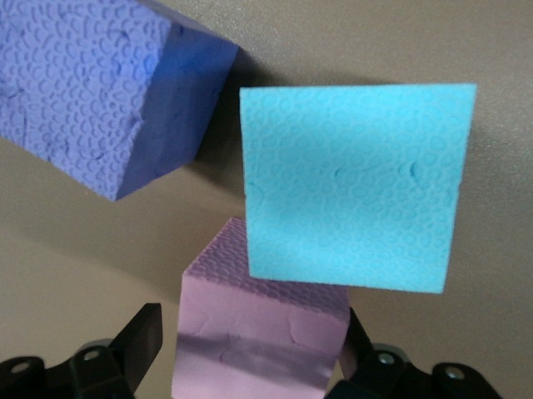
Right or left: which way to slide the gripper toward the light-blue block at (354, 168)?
Going by the photo, right.
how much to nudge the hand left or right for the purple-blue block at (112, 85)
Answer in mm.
35mm to the left to line up with the purple-blue block at (112, 85).
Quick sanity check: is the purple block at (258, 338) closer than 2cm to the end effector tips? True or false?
false
